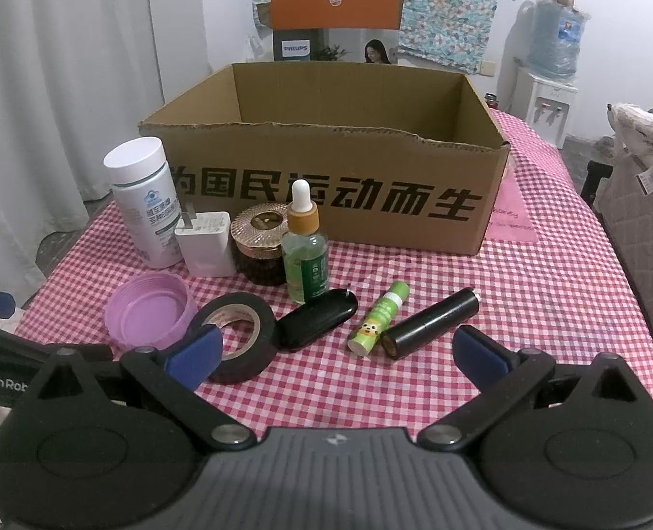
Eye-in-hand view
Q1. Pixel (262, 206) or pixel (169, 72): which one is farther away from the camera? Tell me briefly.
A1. Pixel (169, 72) is more distant.

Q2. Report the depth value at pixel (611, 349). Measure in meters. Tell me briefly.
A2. It's about 0.211 meters away.

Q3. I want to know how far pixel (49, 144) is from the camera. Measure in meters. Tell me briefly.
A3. Roughly 0.906 meters from the viewpoint.

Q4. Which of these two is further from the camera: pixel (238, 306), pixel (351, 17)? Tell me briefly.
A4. Pixel (351, 17), by depth.

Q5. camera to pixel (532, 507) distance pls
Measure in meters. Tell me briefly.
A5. Maybe 0.036 meters.

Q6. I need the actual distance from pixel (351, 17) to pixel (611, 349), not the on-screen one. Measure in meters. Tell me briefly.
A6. It's about 1.204 meters.

